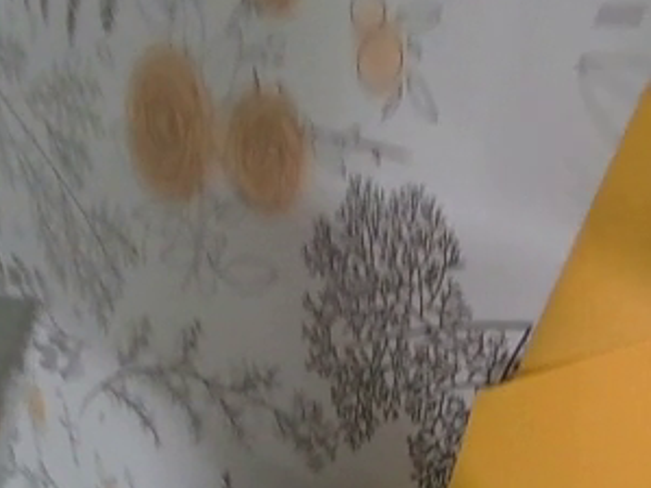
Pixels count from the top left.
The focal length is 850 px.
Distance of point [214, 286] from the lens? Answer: 22.0 cm
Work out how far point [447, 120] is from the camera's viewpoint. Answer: 15.5 cm
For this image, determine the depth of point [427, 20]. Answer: 15.6 cm
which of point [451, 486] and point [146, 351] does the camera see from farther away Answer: point [146, 351]
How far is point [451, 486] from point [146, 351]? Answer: 11.7 cm
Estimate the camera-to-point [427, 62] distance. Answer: 15.7 cm
